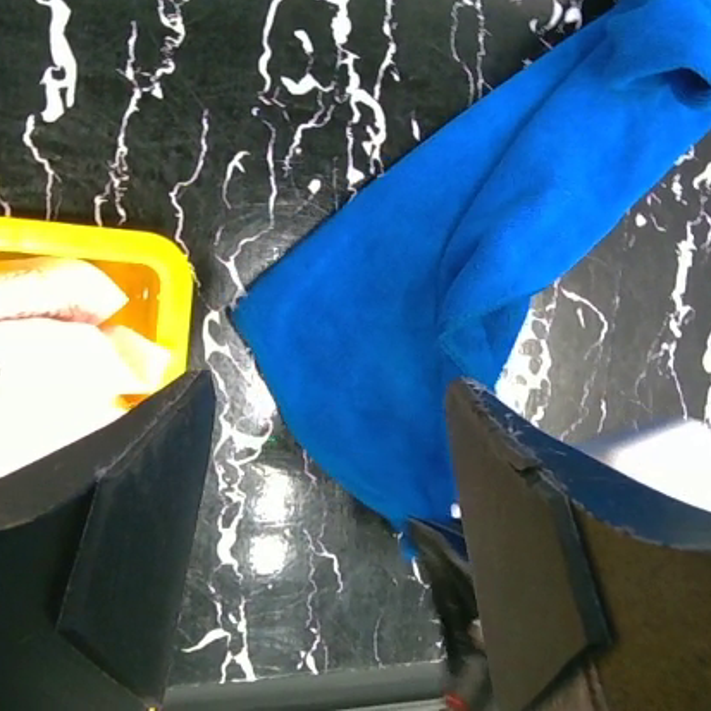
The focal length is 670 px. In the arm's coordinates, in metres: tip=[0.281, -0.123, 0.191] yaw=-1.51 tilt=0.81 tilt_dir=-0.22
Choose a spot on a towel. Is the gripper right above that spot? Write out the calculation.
Towel: pixel (401, 298)
Where the gripper would land: (230, 308)
Offset right in the picture ≈ 0.083 m
Offset up in the picture ≈ 0.004 m
Picture right, in the arm's axes = (cos(yaw), sin(yaw)) = (cos(-1.51), sin(-1.51)) = (0.061, -0.998)
Picture up, in the arm's axes = (-sin(yaw), cos(yaw)) = (0.998, 0.061)
Move = offset right × picture right + offset up × picture up = 0.083 × (0.061, -0.998) + 0.004 × (0.998, 0.061) = (0.009, -0.083) m
Target = tip + move = (0.281, -0.123) + (0.009, -0.083) = (0.290, -0.206) m
Length of the move = √(0.009² + (-0.083)²) = 0.083 m
Lined up (within 0.02 m)? 0.083 ≥ 0.02, so no
